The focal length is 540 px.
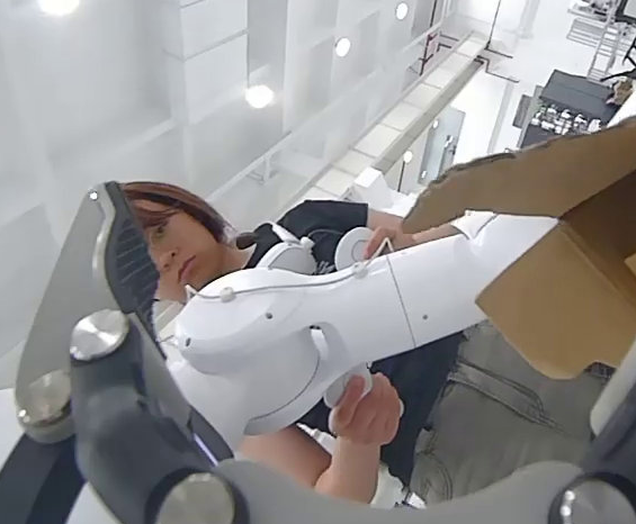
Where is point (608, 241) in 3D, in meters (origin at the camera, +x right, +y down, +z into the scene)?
(0.081, -0.004, 0.143)

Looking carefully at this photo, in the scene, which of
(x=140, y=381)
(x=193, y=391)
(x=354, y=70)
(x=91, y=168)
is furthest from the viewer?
(x=354, y=70)

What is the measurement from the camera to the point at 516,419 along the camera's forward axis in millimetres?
654

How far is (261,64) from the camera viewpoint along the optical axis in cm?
519.4

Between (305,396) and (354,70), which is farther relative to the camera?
(354,70)

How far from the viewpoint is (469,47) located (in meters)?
5.960

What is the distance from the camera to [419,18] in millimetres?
6235

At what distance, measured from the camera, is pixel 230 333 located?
49.9 centimetres

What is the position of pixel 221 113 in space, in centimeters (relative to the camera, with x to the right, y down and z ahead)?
(-94.7, -140.1, 511.5)

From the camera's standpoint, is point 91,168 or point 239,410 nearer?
point 239,410

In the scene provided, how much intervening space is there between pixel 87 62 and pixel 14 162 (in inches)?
36.57

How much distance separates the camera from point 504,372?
669mm

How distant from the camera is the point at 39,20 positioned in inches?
155.65

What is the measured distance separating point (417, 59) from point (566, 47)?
1900 mm

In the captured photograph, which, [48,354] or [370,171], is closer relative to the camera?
[48,354]

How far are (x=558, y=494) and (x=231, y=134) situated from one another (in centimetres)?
547.0

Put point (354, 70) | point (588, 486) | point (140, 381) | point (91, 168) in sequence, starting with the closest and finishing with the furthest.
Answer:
1. point (588, 486)
2. point (140, 381)
3. point (91, 168)
4. point (354, 70)

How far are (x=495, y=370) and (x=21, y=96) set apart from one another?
14.597 feet

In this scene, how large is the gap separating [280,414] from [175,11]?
452.9 centimetres

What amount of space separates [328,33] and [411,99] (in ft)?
4.568

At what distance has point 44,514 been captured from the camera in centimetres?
8.4

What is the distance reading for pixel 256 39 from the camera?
5079 mm

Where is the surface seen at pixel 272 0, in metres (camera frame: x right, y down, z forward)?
(-0.489, -2.421, 4.792)
